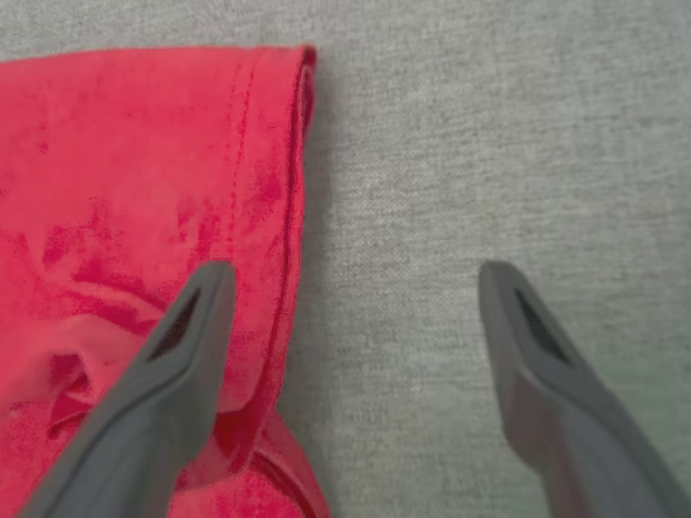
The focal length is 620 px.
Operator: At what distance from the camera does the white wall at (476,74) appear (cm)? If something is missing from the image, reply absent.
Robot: absent
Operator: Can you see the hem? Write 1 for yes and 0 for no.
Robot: 1
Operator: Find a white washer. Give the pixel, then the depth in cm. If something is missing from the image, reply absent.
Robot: absent
